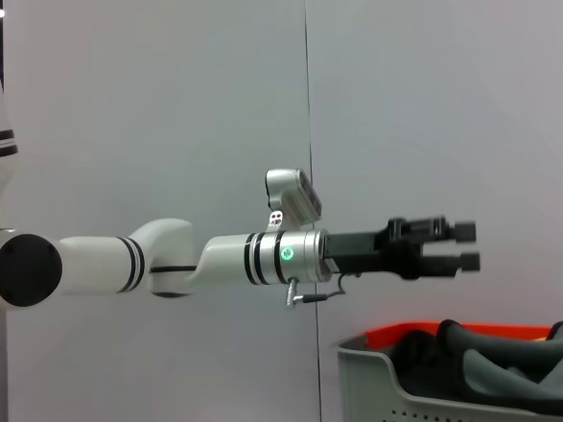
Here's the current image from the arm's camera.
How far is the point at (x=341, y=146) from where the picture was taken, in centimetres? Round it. about 81 centimetres
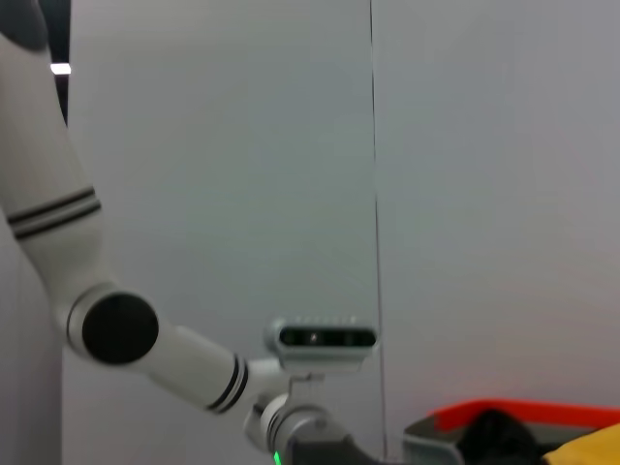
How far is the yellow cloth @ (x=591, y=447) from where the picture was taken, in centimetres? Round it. about 62 centimetres
